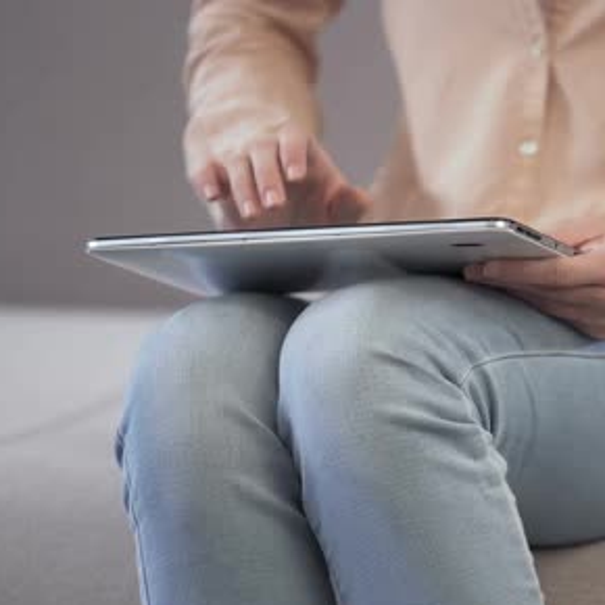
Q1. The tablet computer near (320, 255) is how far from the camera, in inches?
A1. 50.4 in

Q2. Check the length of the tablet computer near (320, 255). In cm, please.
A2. 29.0 cm

